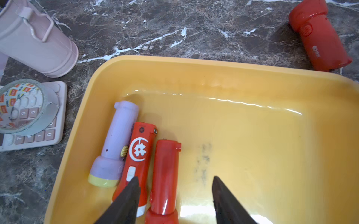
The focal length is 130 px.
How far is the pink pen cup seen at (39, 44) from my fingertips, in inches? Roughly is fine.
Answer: 12
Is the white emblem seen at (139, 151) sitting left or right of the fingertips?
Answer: left
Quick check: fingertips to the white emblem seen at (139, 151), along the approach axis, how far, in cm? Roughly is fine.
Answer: 8
